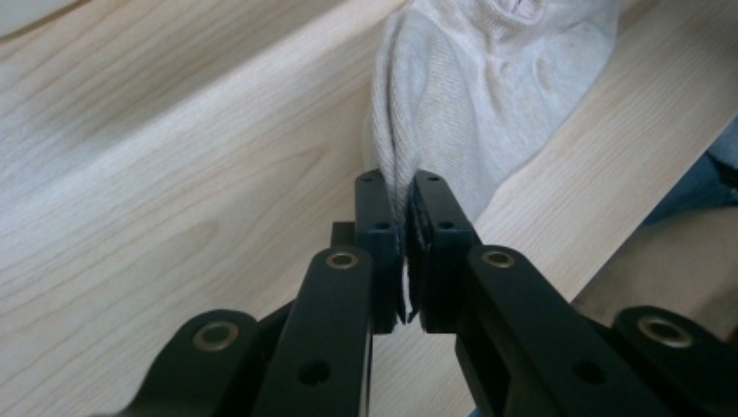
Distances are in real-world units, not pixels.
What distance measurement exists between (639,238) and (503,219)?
0.437 ft

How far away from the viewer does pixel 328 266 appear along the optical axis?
0.241ft

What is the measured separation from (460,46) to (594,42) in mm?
78

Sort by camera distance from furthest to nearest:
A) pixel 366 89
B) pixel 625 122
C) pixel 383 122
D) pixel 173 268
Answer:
pixel 625 122
pixel 366 89
pixel 173 268
pixel 383 122

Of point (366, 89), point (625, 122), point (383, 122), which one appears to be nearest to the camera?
point (383, 122)

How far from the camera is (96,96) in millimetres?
127

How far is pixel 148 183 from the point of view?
130mm

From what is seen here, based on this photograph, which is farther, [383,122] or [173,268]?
[173,268]

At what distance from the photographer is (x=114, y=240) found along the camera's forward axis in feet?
0.413

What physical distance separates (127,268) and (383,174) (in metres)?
0.092

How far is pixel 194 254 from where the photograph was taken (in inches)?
5.23

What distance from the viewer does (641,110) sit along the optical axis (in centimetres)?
19.9

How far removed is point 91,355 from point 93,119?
0.078 metres

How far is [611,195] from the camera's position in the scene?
19.0cm

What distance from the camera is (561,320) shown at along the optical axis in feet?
0.191

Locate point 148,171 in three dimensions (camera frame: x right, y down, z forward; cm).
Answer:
(-7.6, -1.3, 13.0)

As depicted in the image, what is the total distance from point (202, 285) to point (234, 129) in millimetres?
58

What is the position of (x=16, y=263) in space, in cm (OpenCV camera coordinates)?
(-11.1, 1.7, 11.8)

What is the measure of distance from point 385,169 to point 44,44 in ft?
0.397

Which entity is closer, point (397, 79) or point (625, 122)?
point (397, 79)

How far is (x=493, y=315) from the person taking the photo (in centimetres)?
6.3

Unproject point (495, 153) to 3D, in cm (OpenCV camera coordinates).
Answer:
(5.6, -2.4, 16.7)

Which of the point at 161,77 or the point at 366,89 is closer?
the point at 161,77
